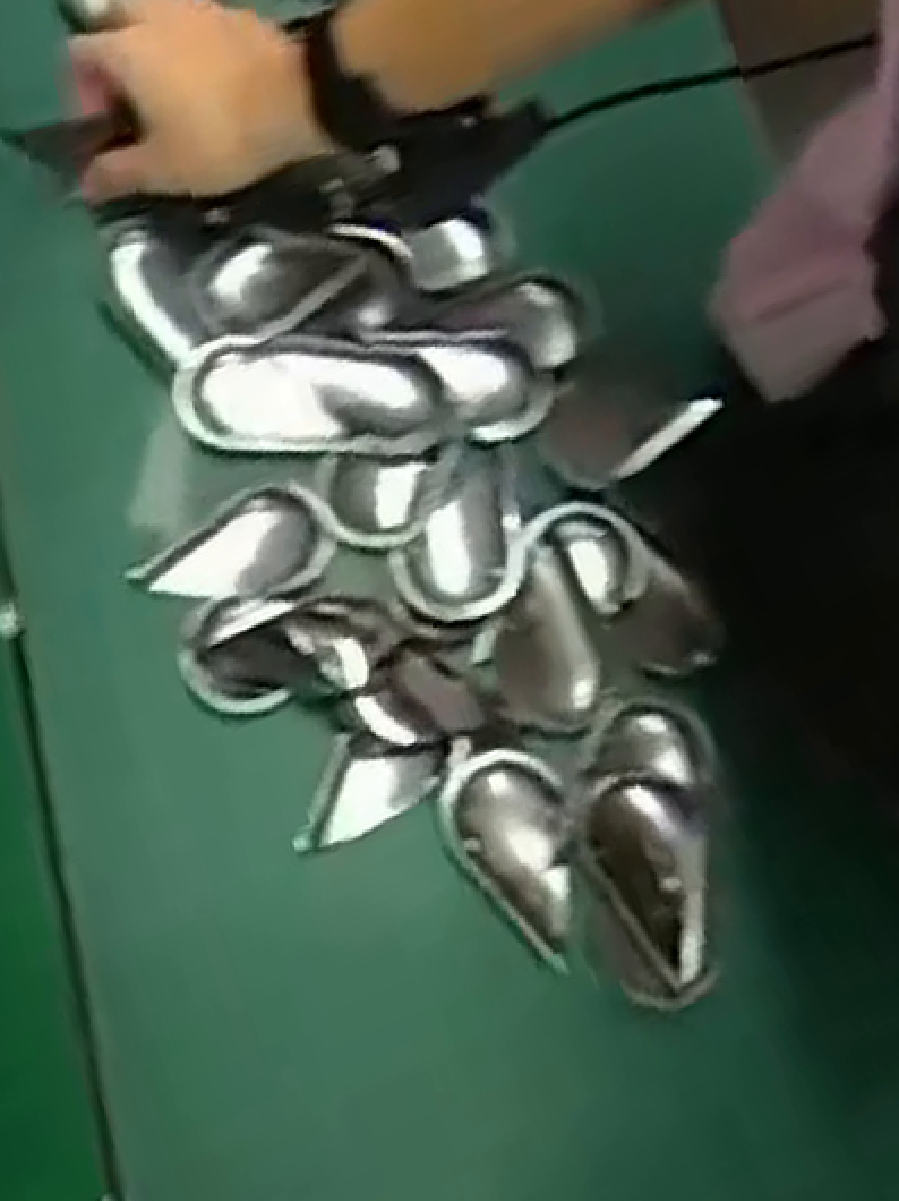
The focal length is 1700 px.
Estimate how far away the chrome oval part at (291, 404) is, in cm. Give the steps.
Opposite edges: (172, 402), (439, 390)
Real size ≈ 12.1 cm
Size in pixels = √((439 − 172)² + (402 − 390)²) = 267 px
Distance = focal length × real size / size in pixels = 1700 × 12.1 / 267 = 77.0 cm
